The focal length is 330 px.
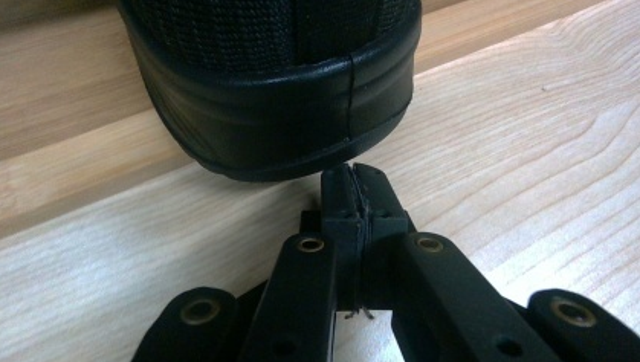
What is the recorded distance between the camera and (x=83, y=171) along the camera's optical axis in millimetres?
104

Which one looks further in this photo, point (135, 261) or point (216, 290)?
point (135, 261)

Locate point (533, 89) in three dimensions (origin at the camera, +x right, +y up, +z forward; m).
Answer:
(0.093, 0.040, 0.144)

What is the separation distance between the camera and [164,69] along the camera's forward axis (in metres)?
0.075

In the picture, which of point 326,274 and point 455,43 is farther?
point 455,43

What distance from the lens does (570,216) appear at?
125mm

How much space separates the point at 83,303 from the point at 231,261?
0.149ft

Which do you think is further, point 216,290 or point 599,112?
point 599,112

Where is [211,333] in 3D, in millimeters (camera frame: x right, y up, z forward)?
(-18, -25, 53)

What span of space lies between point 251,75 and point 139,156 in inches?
2.42

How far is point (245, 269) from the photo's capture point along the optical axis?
10.8 centimetres

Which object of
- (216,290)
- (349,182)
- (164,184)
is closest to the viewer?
(216,290)

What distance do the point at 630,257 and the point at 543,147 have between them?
49mm

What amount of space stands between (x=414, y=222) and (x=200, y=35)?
89 millimetres

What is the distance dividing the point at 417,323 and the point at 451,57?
118mm

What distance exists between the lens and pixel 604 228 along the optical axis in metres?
0.125

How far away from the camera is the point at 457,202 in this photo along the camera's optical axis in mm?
122

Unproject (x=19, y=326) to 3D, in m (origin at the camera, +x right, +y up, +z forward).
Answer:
(-0.088, -0.043, 0.096)

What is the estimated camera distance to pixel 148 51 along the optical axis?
0.249 feet

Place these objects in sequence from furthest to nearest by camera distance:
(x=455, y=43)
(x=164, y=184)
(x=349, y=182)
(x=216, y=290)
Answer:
(x=455, y=43) > (x=164, y=184) > (x=349, y=182) > (x=216, y=290)

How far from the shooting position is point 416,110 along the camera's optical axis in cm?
13.4

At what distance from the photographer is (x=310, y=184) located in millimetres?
120

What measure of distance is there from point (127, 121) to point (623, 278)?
183mm
